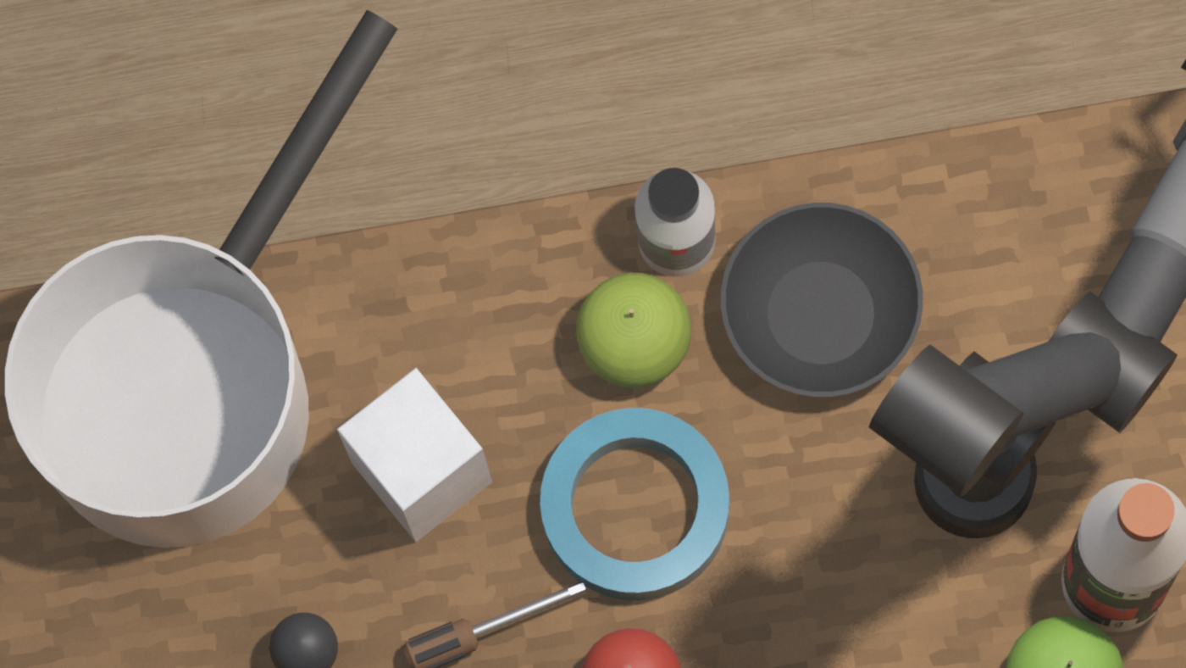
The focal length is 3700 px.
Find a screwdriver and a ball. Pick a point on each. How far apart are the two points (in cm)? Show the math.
Screwdriver: pixel (465, 636), depth ≈ 218.3 cm
Ball: pixel (303, 642), depth ≈ 216.6 cm
Gap across the image ≈ 9.4 cm
Depth gap = 218.3 - 216.6 = 1.7 cm
Straight-line distance = sqrt(gap across the image^2 + depth gap^2) = sqrt(9.4^2 + 1.7^2) = 9.6 cm
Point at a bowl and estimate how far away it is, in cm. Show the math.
Location: (822, 299)
Opposite edges: (721, 299), (922, 299)
Apparent size = 922 - 721 = 201 px
Actual size ≈ 12.1 cm
Depth = focal length * actual size / apparent size = 3700 * 12.1 / 201 = 222.7 cm
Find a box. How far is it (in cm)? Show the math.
Location: (415, 454)
Opposite edges: (372, 489), (458, 420)
Apparent size = sqrt((458 - 372)^2 + (489 - 420)^2) = 110 px
Actual size ≈ 6.7 cm
Depth = focal length * actual size / apparent size = 3700 * 6.7 / 110 = 225.4 cm
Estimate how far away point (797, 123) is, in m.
3.013
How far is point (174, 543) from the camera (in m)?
2.216
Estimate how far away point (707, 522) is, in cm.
219.2
